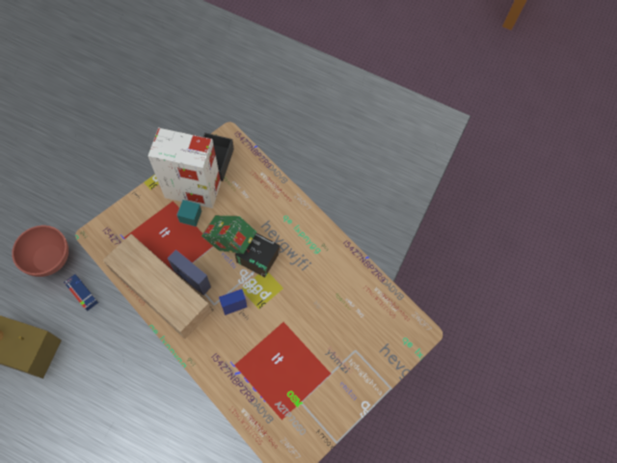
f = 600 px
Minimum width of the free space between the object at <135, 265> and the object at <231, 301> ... 20 millimetres
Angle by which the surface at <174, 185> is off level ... 90°
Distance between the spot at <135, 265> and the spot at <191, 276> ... 103 millimetres
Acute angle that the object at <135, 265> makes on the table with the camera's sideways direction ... 41°
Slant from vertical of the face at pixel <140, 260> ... 90°
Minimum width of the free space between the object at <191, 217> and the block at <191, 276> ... 76 millimetres
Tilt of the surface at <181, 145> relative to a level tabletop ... 0°
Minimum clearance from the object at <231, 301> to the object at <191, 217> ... 164 millimetres
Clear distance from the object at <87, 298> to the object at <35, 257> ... 22 millimetres
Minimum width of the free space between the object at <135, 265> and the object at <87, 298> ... 51 millimetres
